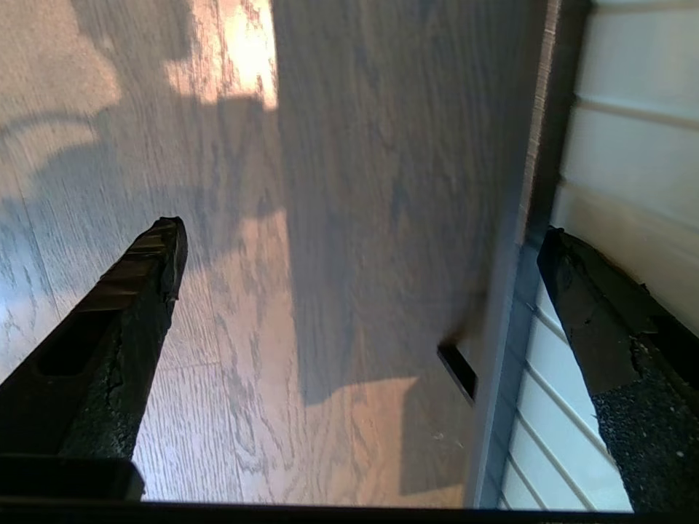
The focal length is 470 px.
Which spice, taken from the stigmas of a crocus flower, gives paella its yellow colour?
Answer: Saffron
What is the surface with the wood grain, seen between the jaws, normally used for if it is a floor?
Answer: A wooden floor is normally used for walking and standing on.
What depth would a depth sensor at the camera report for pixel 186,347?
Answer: 43.3 cm.
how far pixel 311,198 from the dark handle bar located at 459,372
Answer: 22.8 cm.
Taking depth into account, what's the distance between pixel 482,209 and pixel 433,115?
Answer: 10.4 cm.
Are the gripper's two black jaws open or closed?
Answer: The gripper is open, with its jaws spread wide apart.
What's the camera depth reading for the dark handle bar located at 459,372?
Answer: 47.1 cm.
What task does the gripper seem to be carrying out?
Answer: It seems to be approaching a small dark handle-like piece, perhaps to grasp it, though the exact task isn't clear.
